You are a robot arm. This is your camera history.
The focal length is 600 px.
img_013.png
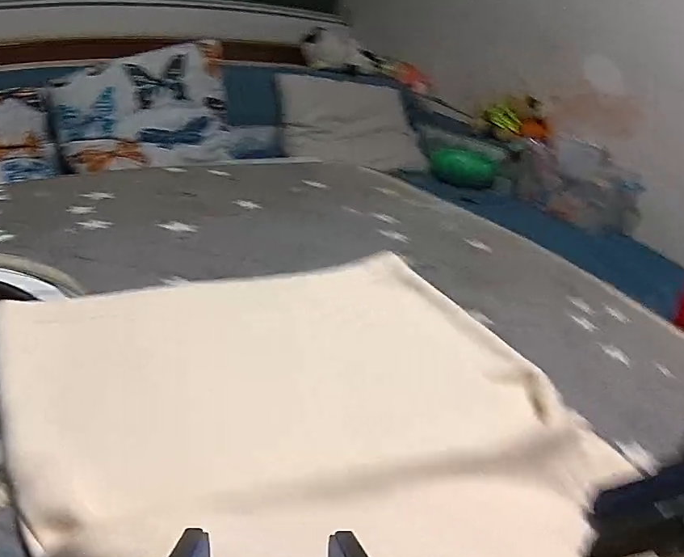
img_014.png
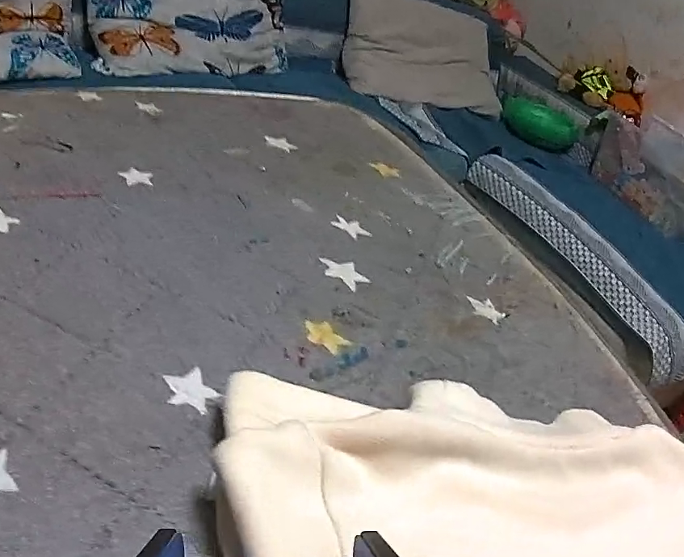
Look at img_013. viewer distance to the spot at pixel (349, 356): 325 mm
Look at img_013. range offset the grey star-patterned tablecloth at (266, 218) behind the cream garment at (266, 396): 265 mm
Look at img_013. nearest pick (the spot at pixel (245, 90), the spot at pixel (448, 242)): the spot at pixel (448, 242)
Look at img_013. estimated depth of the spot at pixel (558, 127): 2340 mm
